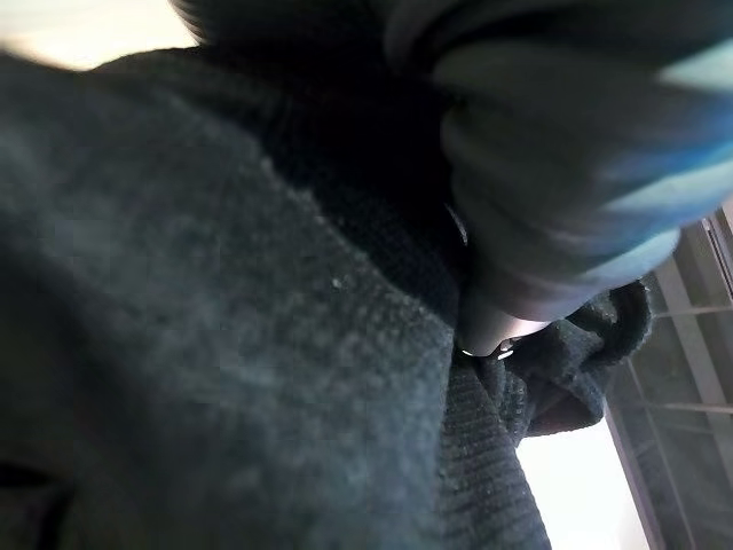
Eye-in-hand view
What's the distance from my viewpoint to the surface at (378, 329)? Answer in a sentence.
The distance between the lens and the surface at (378, 329) is 7.0 centimeters.
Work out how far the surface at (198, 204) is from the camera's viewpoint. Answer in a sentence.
The estimated depth of the surface at (198, 204) from the camera is 6.8 centimeters.
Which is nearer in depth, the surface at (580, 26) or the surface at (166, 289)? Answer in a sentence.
Of the two, the surface at (580, 26) and the surface at (166, 289), the one nearest the camera is the surface at (580, 26).
